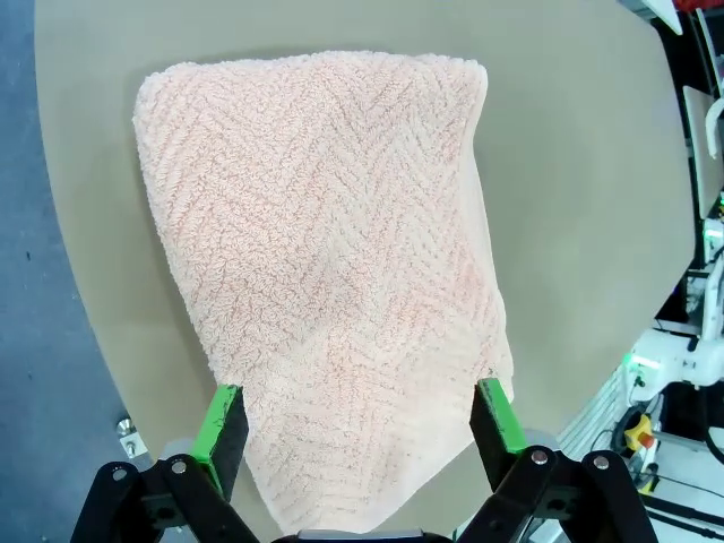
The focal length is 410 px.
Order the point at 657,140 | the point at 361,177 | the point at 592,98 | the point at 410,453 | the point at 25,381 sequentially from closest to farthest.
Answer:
1. the point at 361,177
2. the point at 410,453
3. the point at 592,98
4. the point at 657,140
5. the point at 25,381

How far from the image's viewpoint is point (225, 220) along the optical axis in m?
0.169

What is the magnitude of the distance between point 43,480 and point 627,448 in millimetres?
1656

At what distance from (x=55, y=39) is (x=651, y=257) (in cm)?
81.4

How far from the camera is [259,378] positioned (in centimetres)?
18.0

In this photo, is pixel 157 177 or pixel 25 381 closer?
pixel 157 177

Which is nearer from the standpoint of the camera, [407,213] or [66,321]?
[407,213]

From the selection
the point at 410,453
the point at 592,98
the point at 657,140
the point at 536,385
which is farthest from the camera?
the point at 657,140

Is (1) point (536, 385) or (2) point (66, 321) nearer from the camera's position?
(1) point (536, 385)

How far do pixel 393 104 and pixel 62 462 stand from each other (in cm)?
122.9

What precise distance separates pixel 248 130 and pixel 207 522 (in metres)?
0.151

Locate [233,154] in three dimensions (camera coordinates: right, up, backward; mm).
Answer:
(-55, 53, -166)

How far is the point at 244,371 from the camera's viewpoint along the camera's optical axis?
0.582ft

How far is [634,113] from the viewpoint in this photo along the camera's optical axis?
539 millimetres

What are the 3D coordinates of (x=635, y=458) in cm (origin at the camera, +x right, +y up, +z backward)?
(79.1, -52.3, -91.7)

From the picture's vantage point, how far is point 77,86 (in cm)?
16.4

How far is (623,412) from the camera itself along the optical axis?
891mm

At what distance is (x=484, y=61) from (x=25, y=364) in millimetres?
1162

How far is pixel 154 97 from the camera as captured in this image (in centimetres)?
15.4

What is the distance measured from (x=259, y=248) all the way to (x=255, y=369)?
0.180 ft

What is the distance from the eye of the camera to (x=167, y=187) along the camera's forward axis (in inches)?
6.26

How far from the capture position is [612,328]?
1.668 ft

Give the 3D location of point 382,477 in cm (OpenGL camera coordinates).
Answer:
(1.2, -11.0, -20.8)
